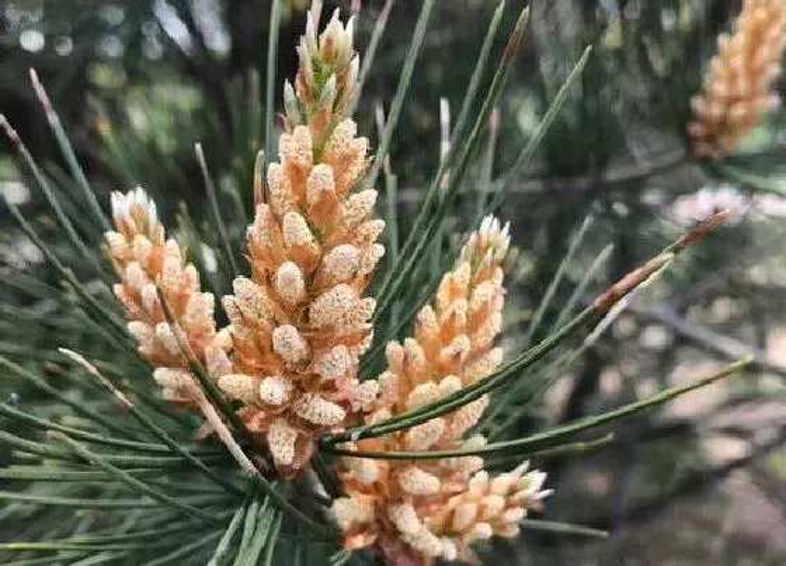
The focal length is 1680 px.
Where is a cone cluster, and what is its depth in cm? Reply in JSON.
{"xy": [308, 266], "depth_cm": 27.9}
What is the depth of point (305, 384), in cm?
29.4
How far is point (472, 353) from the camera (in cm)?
30.6
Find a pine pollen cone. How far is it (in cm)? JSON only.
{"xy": [423, 378], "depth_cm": 30.5}
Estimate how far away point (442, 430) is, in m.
0.303
